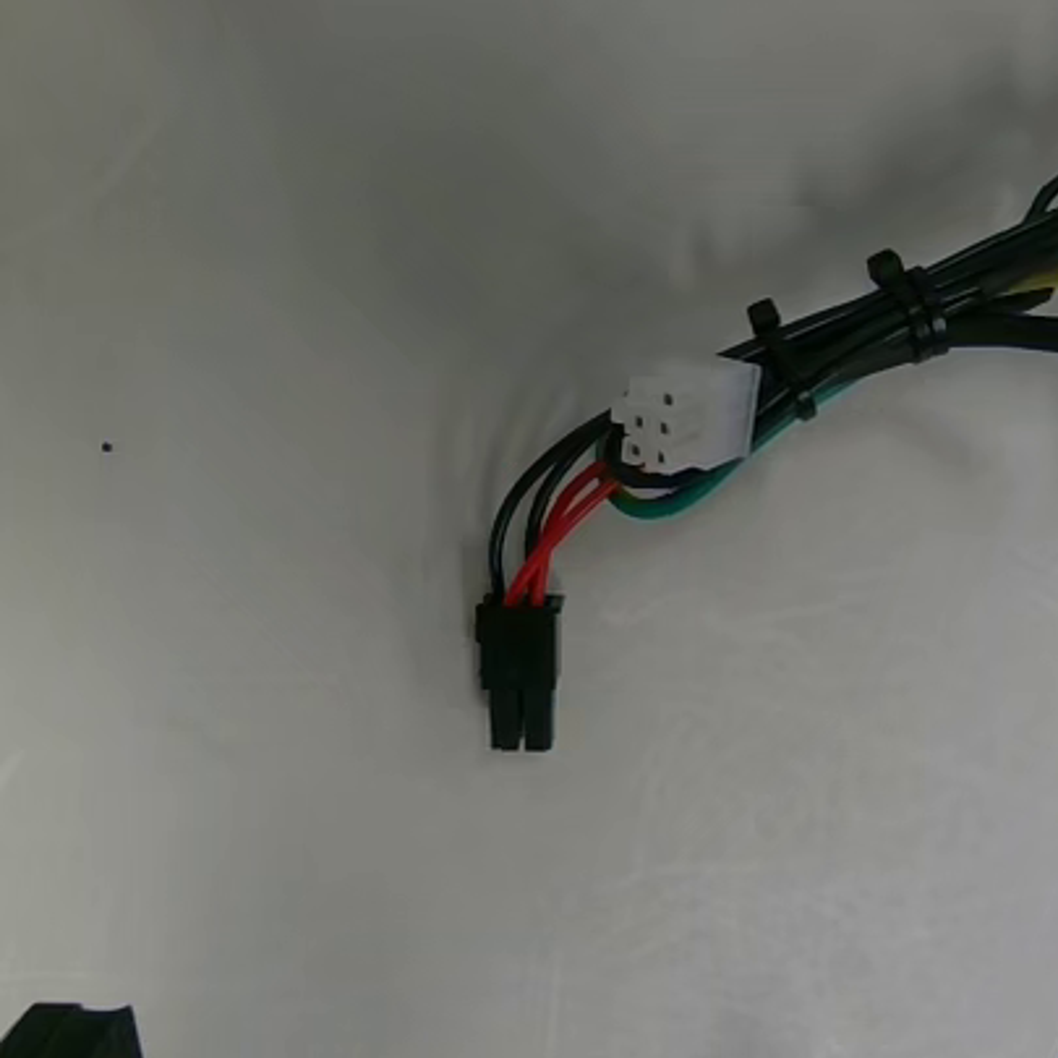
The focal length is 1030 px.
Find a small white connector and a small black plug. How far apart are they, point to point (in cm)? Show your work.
Small white connector: pixel (677, 416), depth ≈ 14.0 cm
Small black plug: pixel (521, 664), depth ≈ 17.2 cm
Offset across the image ≈ 4.5 cm
Depth offset = 17.2 - 14.0 = 3.2 cm
Straight-line distance = √(offset across the image² + depth offset²) = √(4.5² + 3.2²) = 5.5 cm
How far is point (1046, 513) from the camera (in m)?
0.186
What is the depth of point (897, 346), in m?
0.156
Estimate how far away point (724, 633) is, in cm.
18.4
